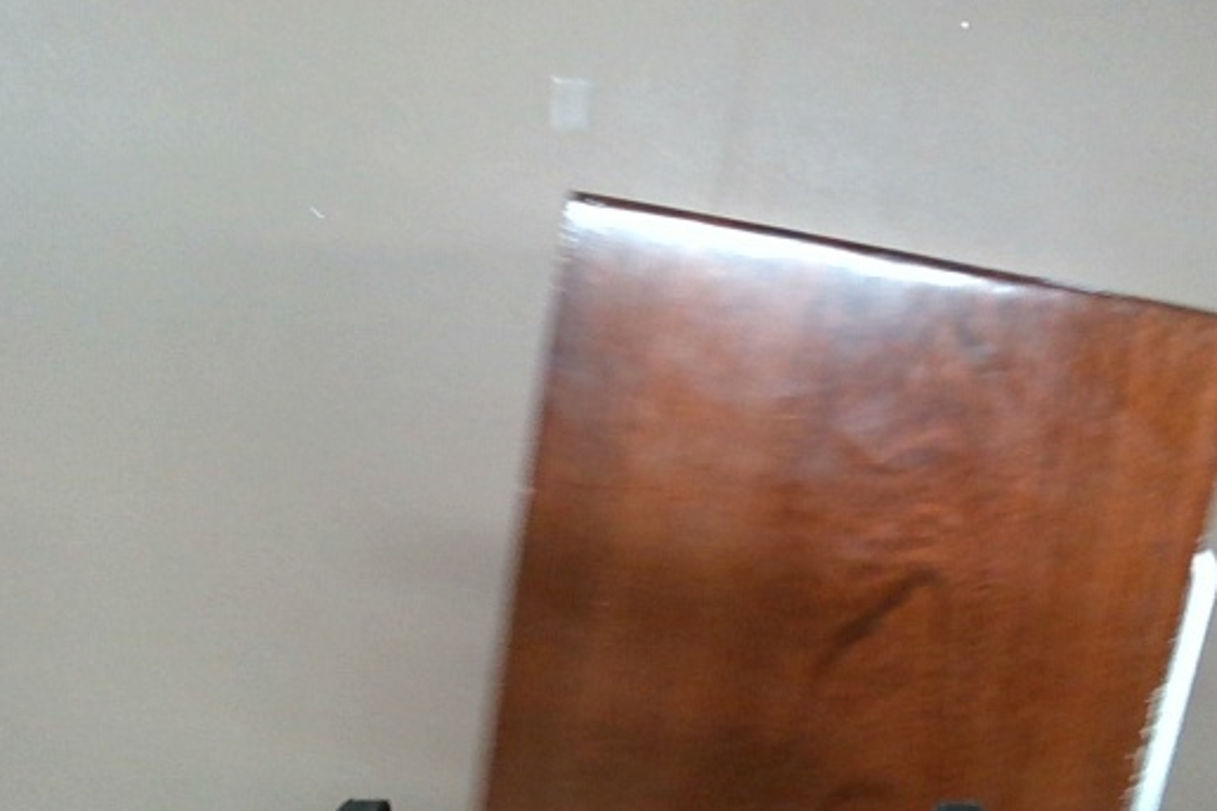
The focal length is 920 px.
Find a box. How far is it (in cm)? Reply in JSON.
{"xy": [854, 618], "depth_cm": 35.2}
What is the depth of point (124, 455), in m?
0.576
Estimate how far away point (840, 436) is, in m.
0.343
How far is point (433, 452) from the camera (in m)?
0.567
